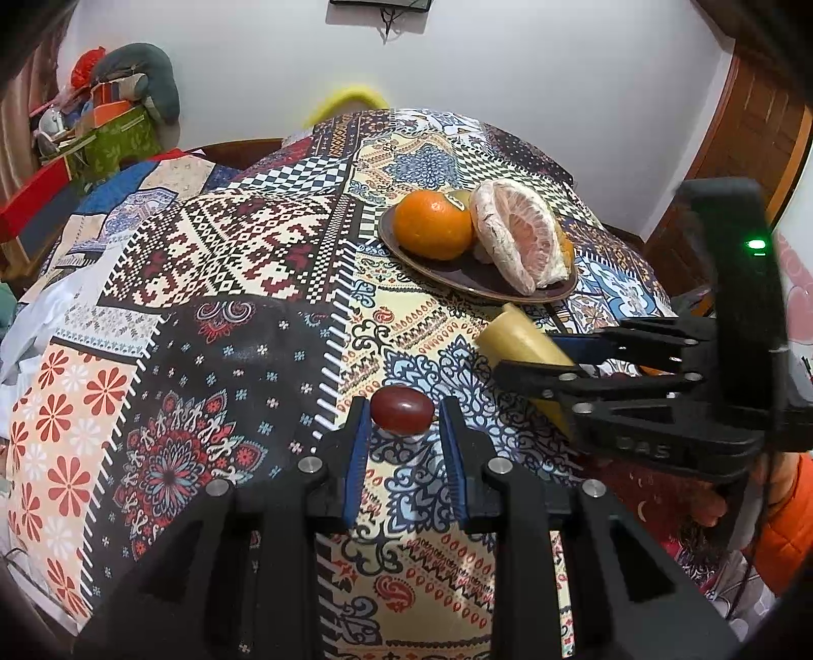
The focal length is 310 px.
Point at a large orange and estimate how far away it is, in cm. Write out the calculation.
Pixel: (430, 223)
Endpoints: (393, 218), (473, 231)
Span in pixels = √((473 - 393)² + (231 - 218)²) = 81 px
Physical span ≈ 6.2 cm
Depth = focal length · physical span / span in pixels = 310 · 6.2 / 81 = 23.7 cm
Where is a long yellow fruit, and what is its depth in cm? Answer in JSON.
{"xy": [512, 335], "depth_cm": 16.6}
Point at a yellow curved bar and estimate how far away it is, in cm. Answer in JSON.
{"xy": [356, 92], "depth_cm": 106.0}
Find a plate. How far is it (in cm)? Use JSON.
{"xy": [464, 273], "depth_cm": 25.6}
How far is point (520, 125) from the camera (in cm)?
124.2
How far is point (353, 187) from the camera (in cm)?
36.4
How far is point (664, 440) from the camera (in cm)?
7.3
